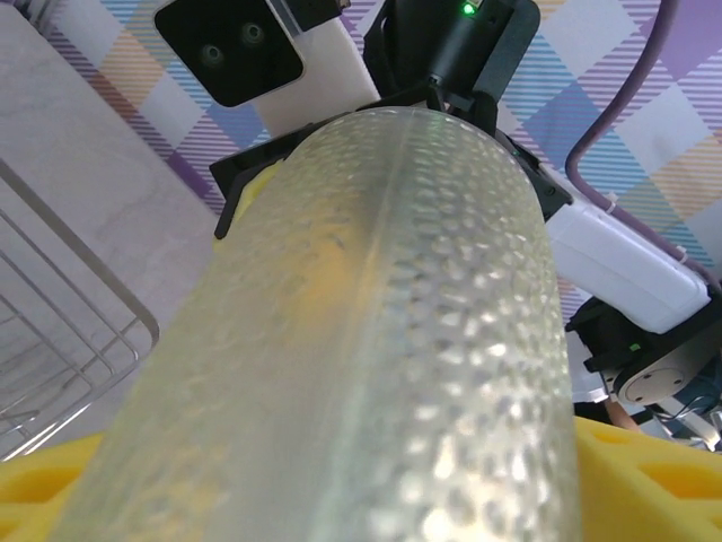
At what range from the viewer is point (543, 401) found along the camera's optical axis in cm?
7.0

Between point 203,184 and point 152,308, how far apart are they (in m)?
0.334

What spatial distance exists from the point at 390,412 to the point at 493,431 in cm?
1.6

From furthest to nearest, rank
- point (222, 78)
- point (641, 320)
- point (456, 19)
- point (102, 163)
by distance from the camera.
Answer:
point (102, 163), point (641, 320), point (456, 19), point (222, 78)

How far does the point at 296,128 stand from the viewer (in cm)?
18.5

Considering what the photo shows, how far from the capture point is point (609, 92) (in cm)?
59.9

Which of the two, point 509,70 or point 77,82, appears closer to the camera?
point 509,70

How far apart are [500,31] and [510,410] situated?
0.207 meters

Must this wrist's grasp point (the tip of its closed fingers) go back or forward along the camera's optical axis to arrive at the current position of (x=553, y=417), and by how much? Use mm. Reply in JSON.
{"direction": "back", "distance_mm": 22}

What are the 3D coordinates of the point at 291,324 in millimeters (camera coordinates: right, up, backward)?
(-9, -8, -66)

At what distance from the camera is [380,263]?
0.073 m

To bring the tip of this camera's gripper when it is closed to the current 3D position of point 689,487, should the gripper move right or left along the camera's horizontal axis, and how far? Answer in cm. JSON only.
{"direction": "right", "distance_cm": 5.2}

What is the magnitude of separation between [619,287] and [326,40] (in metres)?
0.290

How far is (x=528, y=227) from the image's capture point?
0.096 m

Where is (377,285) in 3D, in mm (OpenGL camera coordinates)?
(4, -2, -70)

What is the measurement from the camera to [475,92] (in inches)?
9.08

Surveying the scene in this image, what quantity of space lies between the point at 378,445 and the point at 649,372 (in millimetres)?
398

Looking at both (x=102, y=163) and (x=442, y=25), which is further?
(x=102, y=163)

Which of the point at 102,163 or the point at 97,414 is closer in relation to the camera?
the point at 97,414

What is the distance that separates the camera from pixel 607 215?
1.010 ft

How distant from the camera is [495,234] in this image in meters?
0.086

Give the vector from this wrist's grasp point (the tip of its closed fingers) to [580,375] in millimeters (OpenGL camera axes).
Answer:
(205, -58, -307)

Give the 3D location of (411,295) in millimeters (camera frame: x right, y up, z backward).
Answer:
(9, -4, -69)

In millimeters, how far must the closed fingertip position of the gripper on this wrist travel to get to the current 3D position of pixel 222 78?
142

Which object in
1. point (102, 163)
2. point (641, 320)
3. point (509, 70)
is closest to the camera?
point (509, 70)

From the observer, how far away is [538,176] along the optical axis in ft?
0.848

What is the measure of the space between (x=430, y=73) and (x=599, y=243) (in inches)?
7.06
